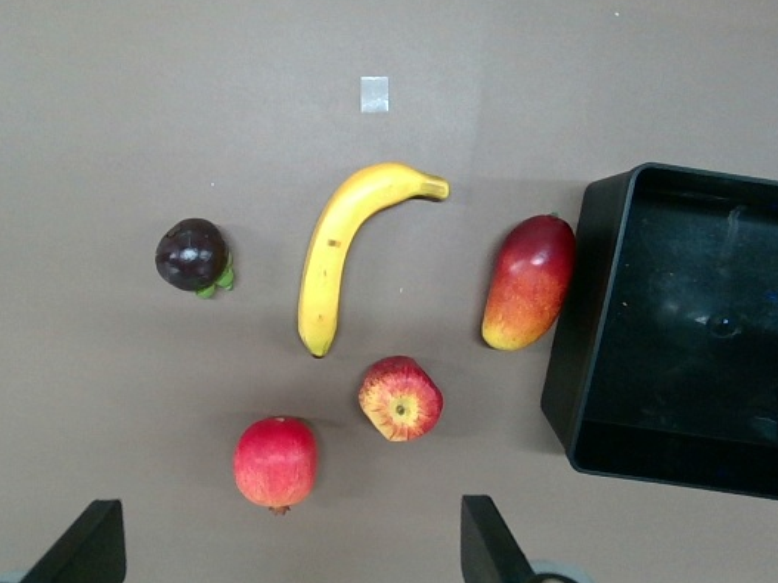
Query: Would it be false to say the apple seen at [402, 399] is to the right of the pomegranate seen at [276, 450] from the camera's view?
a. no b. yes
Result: a
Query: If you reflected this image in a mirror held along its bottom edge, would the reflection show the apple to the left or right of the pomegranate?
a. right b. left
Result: a
